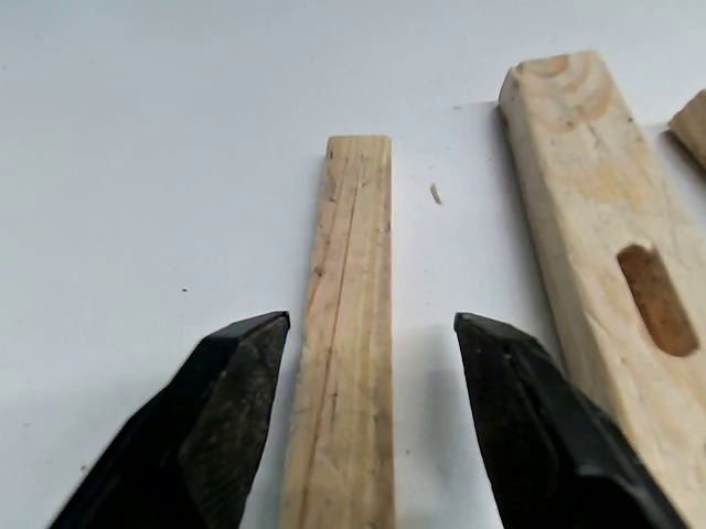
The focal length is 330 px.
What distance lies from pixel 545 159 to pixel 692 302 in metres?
0.07

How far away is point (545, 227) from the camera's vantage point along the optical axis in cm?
11.9

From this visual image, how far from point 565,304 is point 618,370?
0.03 meters

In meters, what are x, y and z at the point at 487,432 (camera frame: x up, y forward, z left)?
(-0.032, 0.074, -0.028)

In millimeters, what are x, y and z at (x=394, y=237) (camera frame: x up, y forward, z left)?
(20, 133, -13)

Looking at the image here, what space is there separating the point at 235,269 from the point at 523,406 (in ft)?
0.35

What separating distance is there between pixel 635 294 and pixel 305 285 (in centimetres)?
10.8

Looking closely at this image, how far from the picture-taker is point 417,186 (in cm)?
14.3

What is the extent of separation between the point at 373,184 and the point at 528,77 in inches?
3.53

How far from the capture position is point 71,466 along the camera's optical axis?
0.322 feet

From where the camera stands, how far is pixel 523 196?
138mm

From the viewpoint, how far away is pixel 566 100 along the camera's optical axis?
139 mm

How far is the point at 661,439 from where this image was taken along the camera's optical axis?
0.08 metres

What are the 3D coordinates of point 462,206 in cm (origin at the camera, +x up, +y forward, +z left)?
(3.4, 13.7, -4.1)

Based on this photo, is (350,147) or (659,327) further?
(350,147)

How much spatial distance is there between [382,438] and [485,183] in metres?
0.11

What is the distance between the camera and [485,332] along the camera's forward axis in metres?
0.08

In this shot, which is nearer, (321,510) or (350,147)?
(321,510)

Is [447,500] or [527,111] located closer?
[447,500]

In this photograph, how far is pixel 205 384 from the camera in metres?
0.06

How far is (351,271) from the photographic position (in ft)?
0.36
